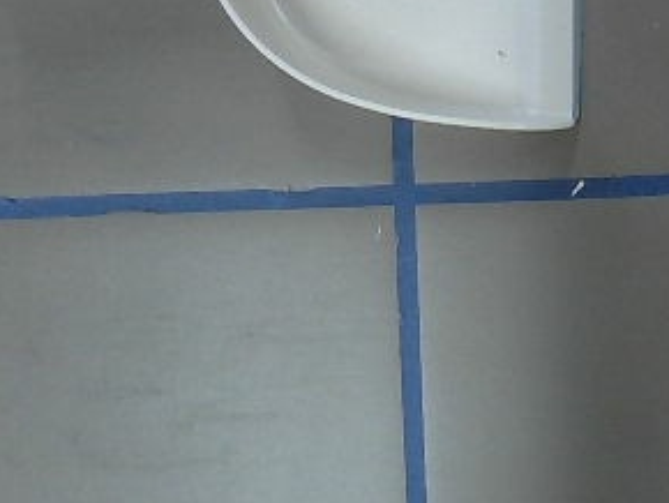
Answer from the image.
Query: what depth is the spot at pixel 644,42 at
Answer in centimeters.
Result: 50.2 cm
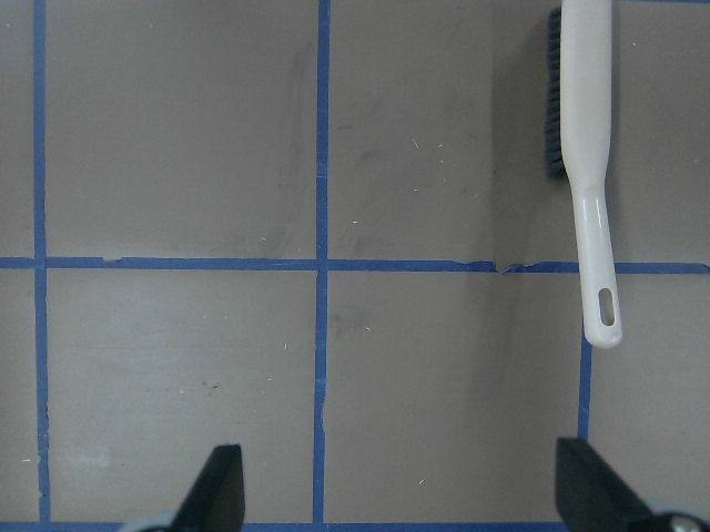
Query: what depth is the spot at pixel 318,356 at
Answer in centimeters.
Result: 45.7 cm
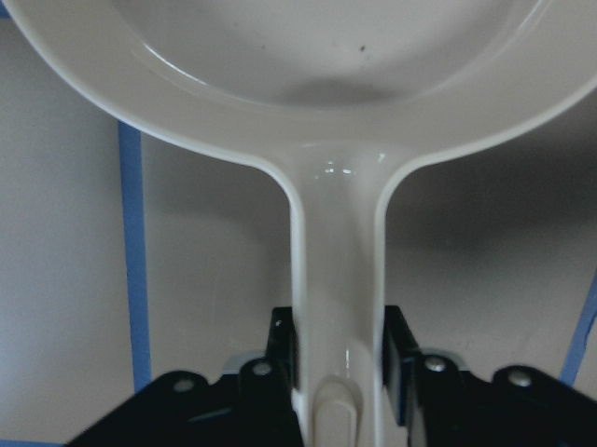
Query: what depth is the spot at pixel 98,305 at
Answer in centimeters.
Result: 22.4 cm
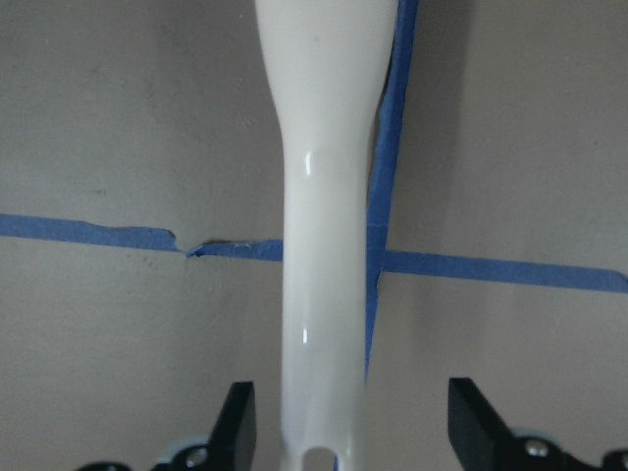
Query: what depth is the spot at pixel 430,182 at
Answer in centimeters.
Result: 18.1 cm
